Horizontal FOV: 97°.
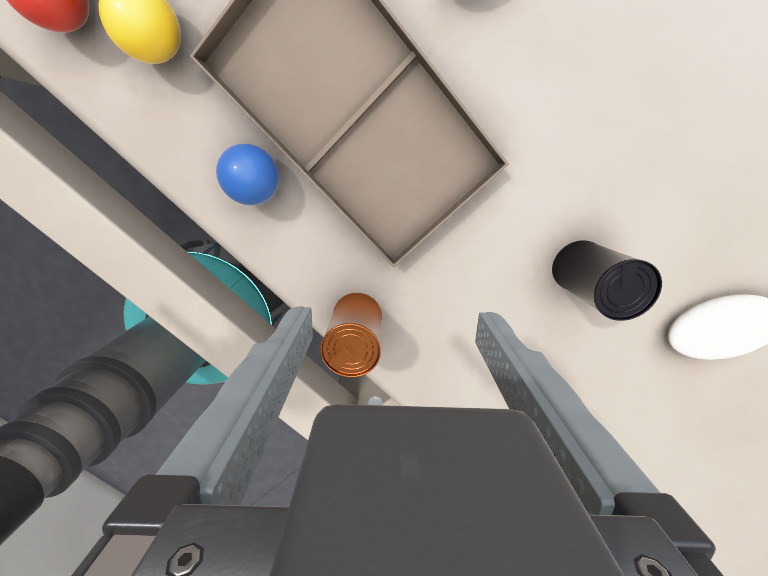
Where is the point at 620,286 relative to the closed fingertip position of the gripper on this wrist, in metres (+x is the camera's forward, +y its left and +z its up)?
(0.152, -0.218, 0.020)

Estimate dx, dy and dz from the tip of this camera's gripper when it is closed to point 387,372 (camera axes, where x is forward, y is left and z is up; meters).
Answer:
(0.288, 0.001, -0.095)

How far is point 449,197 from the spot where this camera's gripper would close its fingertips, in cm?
24.8

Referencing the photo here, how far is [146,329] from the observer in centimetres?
66.1

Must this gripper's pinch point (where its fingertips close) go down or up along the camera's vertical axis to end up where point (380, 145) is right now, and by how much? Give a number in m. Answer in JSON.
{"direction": "up", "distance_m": 0.169}

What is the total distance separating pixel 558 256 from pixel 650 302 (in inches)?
3.98

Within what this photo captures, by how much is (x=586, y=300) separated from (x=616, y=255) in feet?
0.168

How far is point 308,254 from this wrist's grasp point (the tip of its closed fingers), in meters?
0.259

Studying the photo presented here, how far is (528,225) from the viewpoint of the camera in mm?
389

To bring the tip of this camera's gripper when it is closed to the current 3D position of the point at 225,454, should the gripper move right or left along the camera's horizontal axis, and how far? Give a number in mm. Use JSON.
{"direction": "left", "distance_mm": 42}

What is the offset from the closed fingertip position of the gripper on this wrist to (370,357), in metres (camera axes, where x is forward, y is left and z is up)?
(0.182, 0.019, -0.054)

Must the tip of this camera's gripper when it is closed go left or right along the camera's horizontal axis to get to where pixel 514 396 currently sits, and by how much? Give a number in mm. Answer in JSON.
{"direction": "right", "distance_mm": 40}

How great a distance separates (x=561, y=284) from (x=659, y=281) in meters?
0.094

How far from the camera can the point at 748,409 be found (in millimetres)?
472

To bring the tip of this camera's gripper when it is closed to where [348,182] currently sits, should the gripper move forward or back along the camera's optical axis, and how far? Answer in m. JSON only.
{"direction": "forward", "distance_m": 0.203}

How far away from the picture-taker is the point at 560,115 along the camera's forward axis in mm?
351

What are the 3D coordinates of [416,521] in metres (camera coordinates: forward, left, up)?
(0.033, -0.003, -0.022)

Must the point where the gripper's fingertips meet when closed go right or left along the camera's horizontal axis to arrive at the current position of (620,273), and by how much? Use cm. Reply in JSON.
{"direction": "right", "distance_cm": 21.7}

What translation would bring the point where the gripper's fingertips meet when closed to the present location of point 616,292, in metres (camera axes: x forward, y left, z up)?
(0.157, -0.218, 0.014)

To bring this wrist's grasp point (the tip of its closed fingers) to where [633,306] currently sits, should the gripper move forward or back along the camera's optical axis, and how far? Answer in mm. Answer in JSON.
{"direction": "forward", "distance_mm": 161}
